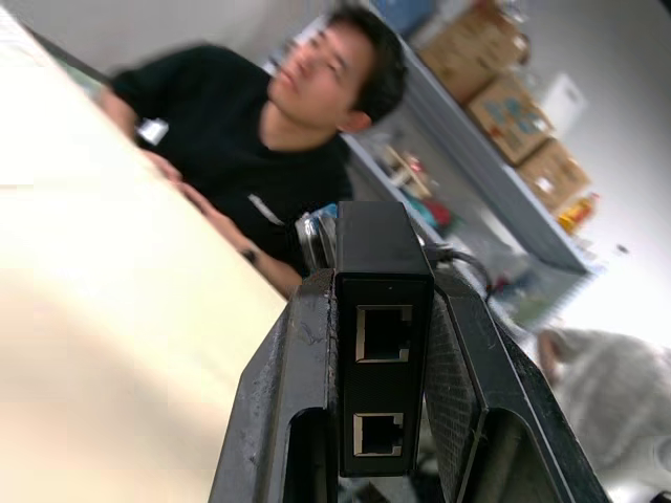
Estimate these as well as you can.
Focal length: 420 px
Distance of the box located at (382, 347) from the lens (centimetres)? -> Estimated at 8.3 centimetres.
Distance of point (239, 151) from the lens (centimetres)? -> Estimated at 85.5 centimetres.
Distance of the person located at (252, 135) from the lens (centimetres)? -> Estimated at 86.1 centimetres.
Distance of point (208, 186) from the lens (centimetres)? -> Estimated at 86.3 centimetres.
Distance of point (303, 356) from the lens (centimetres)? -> Estimated at 6.5 centimetres.
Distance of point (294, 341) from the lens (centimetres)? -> Estimated at 6.8 centimetres.
